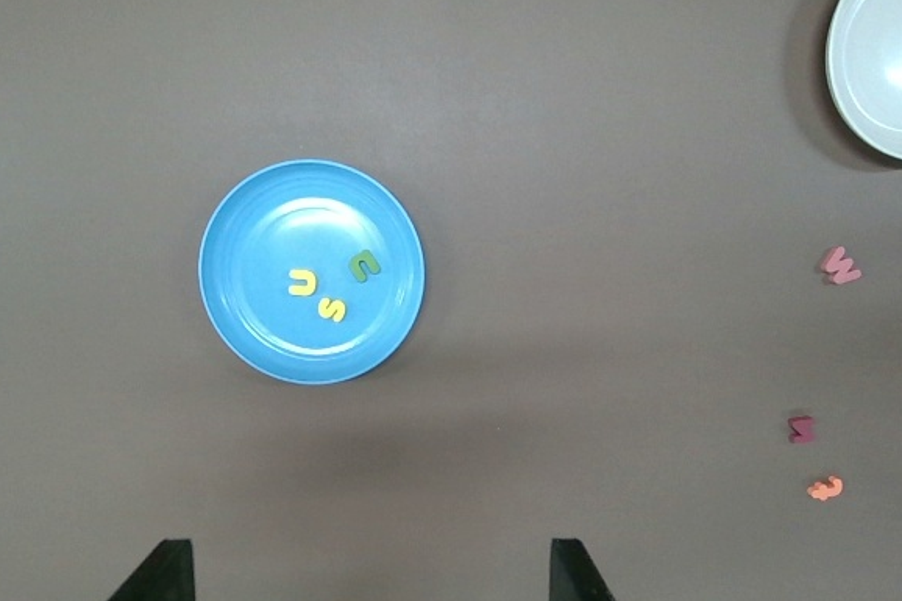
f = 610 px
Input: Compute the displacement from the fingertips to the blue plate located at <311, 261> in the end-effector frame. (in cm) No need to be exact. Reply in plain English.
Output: 8 cm to the left, 8 cm up and 39 cm forward, gripper frame.
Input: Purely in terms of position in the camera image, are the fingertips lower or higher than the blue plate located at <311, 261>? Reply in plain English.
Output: The fingertips are lower in the camera image.
